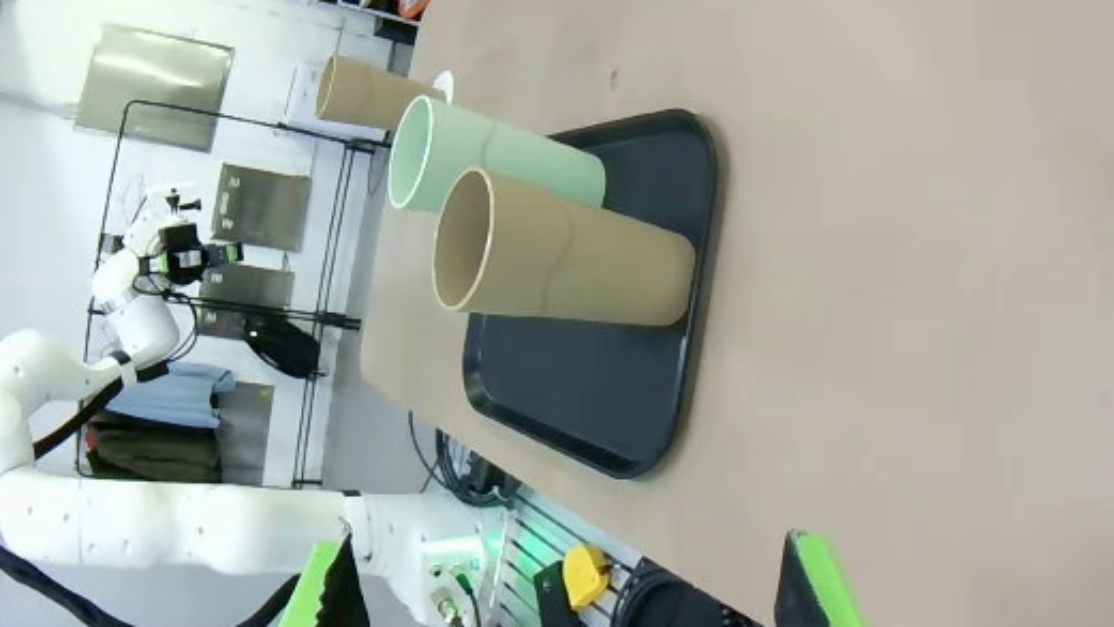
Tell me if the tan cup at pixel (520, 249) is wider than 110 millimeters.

no

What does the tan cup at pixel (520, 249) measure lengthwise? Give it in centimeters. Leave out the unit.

16.6

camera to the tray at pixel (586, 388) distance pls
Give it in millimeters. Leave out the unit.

605

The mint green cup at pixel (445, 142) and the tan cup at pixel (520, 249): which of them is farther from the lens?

mint green cup

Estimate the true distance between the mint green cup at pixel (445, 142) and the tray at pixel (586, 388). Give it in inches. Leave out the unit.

8.6

